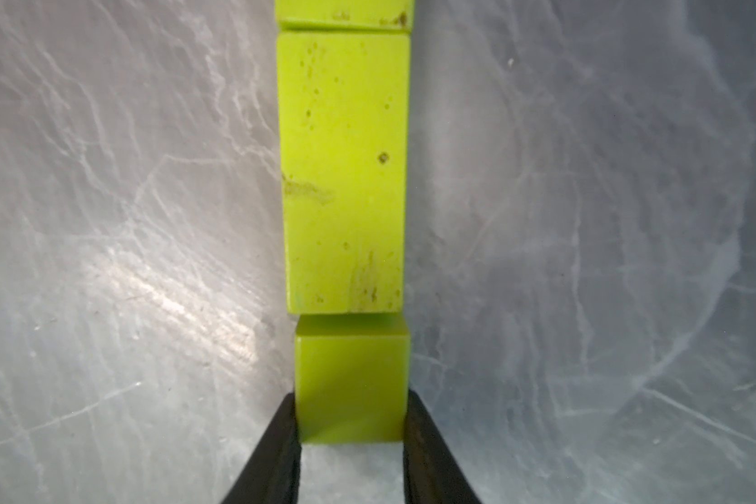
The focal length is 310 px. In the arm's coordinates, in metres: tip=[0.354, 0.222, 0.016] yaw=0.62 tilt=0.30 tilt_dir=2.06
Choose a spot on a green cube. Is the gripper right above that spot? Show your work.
Green cube: at (353, 374)
Spot straight below the gripper: (354, 409)
Gap right in the image: about -0.001 m
Gap up in the image: about 0.019 m
Image right, in the arm's axes = (cos(yaw), sin(yaw)) = (cos(0.62), sin(0.62)) = (0.814, 0.581)
Image up, in the arm's axes = (-sin(yaw), cos(yaw)) = (-0.581, 0.814)
Move = gap right * image right + gap up * image up = -0.001 * (0.814, 0.581) + 0.019 * (-0.581, 0.814) = (-0.012, 0.015) m
Goal = tip + move = (0.354, 0.222) + (-0.012, 0.015) = (0.342, 0.237) m
Length of the move = sqrt((-0.012)^2 + 0.015^2) = 0.019 m
Lined up (within 0.02 m)? 0.019 < 0.02, so yes
